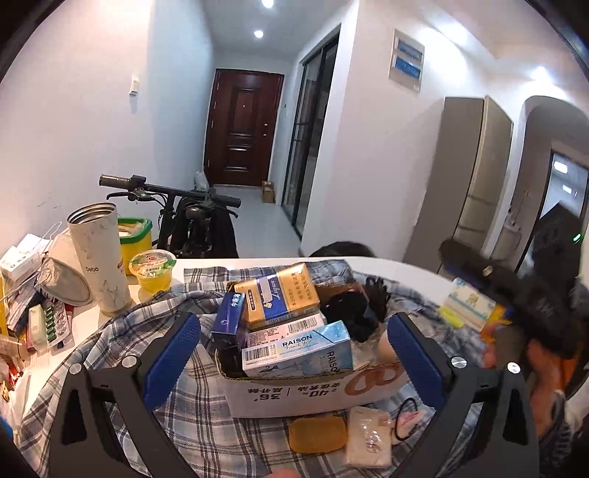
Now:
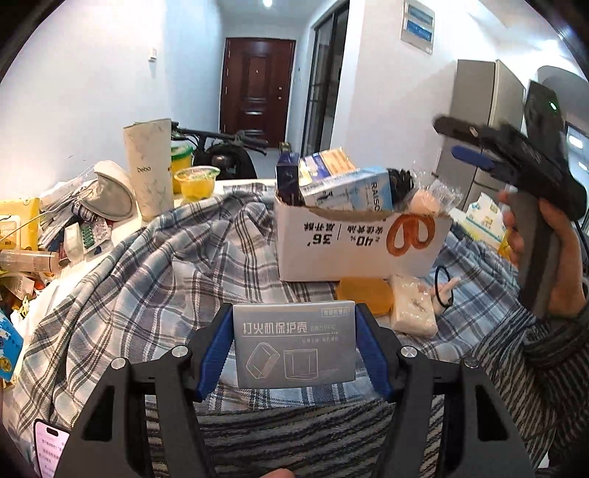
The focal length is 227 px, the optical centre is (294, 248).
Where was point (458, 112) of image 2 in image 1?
[443, 155]
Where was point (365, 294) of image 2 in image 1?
[317, 436]
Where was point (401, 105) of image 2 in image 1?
[385, 149]
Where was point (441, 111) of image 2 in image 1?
[426, 153]
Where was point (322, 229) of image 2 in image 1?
[268, 391]
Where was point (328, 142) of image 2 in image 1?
[309, 184]
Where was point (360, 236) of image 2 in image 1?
[313, 391]
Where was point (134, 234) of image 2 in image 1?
[90, 342]
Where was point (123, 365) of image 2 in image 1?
on the gripper
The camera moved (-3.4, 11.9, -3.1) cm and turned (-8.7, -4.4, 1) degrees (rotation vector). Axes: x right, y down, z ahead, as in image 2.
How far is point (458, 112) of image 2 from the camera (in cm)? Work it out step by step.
Same point in image 1: (443, 155)
Lens distortion: too large to triangulate
Depth by eye ≈ 124.1 cm
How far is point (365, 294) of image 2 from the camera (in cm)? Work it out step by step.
Same point in image 1: (317, 436)
Lens distortion: too large to triangulate
Depth by eye ≈ 23.0 cm
